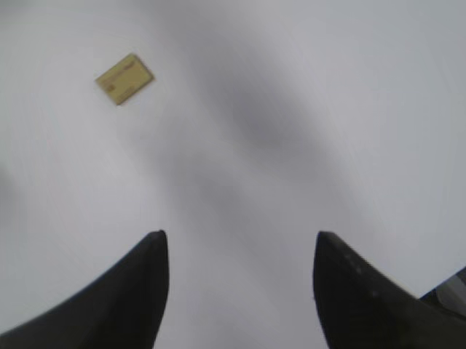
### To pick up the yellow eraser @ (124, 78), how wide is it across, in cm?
2.2 centimeters

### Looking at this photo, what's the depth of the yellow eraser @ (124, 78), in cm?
24.6 centimeters

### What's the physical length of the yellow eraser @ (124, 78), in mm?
32 millimeters

